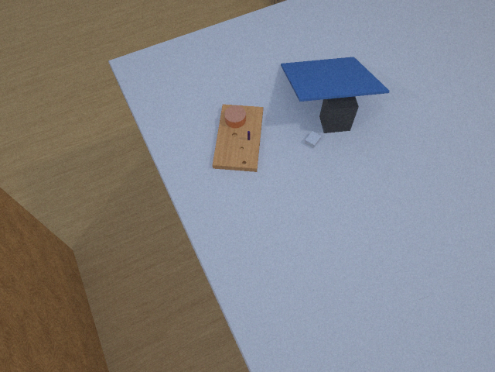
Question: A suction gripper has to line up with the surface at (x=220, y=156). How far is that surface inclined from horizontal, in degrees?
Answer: 0 deg

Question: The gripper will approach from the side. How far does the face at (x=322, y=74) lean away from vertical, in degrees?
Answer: 64 deg

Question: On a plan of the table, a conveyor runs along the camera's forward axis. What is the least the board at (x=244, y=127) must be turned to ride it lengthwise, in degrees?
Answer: 7 deg

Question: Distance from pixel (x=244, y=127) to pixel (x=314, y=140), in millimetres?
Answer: 127 millimetres

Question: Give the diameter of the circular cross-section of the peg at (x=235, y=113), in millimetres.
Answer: 38 millimetres

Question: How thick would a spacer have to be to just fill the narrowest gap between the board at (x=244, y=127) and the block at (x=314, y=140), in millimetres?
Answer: 79 millimetres

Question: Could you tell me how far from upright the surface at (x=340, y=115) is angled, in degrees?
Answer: 0 deg

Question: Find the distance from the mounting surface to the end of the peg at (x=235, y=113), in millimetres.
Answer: 17 millimetres

